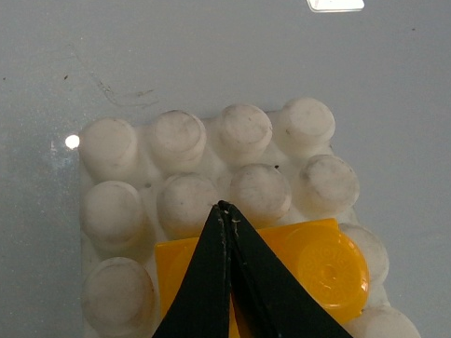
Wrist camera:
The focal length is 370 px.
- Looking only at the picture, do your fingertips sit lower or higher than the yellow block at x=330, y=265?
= higher
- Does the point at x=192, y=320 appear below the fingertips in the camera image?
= yes
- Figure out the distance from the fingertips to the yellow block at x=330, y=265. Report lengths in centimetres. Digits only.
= 3.4
